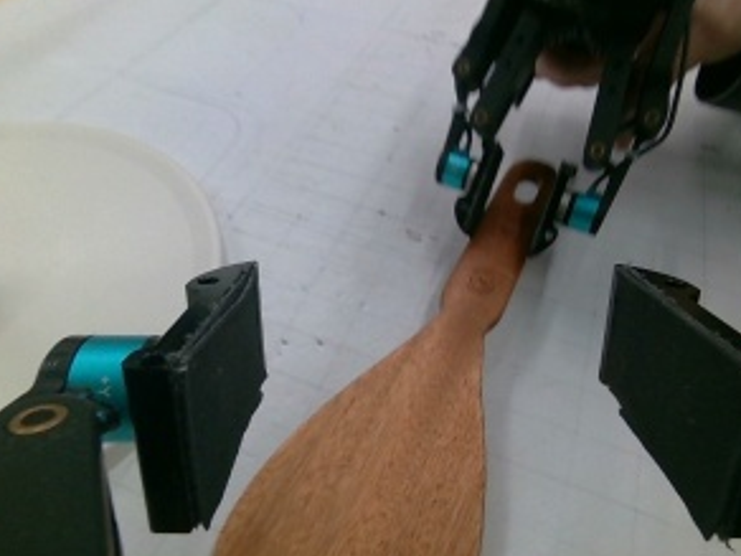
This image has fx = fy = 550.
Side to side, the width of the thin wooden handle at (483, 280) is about 2 centimetres.
